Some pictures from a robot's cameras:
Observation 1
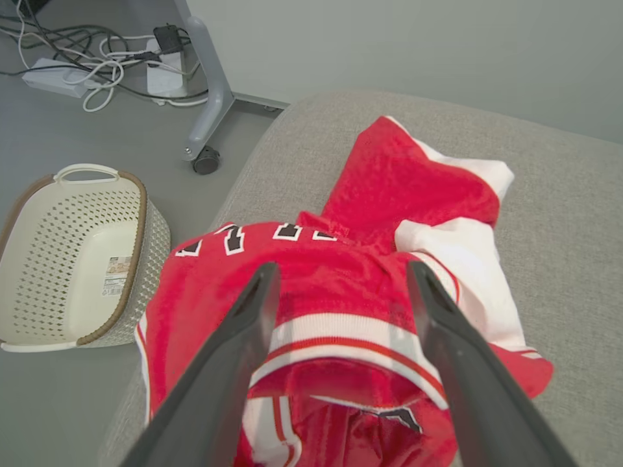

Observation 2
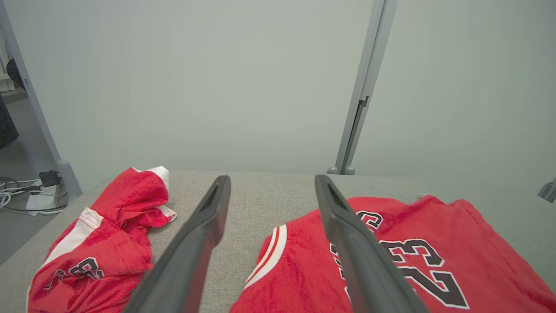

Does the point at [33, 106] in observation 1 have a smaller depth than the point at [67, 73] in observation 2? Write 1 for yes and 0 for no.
0

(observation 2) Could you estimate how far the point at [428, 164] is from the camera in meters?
0.82 m

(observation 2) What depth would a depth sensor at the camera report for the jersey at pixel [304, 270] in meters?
0.22 m

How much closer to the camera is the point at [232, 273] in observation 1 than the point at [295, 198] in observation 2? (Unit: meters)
0.23 m

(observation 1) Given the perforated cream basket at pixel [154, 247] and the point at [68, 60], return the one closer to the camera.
the perforated cream basket at pixel [154, 247]

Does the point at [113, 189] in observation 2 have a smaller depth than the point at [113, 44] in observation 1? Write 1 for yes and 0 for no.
1

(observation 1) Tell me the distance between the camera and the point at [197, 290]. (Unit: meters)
0.17 m

